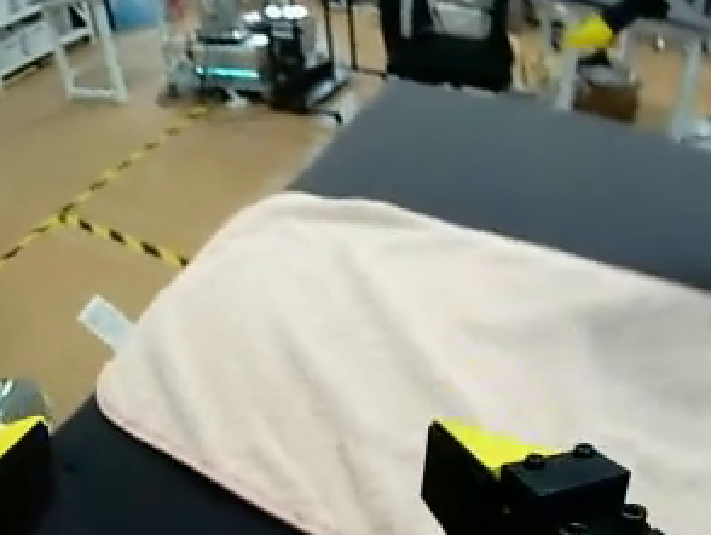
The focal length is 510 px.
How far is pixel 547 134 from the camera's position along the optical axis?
0.68 m

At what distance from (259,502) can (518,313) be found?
0.26m

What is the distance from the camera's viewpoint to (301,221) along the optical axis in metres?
0.52

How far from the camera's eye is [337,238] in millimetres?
503

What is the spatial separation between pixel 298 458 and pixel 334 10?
3837 millimetres

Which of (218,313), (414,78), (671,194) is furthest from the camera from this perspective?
(414,78)

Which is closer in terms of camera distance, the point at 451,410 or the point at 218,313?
the point at 451,410

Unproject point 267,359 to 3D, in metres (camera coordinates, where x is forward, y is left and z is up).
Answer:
(0.393, 0.067, -0.072)

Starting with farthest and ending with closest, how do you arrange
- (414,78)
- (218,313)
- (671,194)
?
1. (414,78)
2. (671,194)
3. (218,313)

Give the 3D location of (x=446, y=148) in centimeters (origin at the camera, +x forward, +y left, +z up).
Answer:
(64.5, -12.1, 14.9)

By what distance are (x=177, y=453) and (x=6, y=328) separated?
56.82 inches

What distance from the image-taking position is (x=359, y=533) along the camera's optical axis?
0.29 metres

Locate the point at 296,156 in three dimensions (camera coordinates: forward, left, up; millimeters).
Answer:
(2088, 239, 461)

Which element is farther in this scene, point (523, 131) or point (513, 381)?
point (523, 131)

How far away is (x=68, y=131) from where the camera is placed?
2.39 meters

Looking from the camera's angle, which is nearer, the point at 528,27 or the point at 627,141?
the point at 627,141

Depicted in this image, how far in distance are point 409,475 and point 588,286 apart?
0.827ft

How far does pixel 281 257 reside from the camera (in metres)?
0.48

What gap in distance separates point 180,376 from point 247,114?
7.318 ft

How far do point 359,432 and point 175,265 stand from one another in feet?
4.59

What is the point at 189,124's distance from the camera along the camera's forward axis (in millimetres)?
2357

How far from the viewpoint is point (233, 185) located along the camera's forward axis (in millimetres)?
1940

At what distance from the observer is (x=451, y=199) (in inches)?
22.08
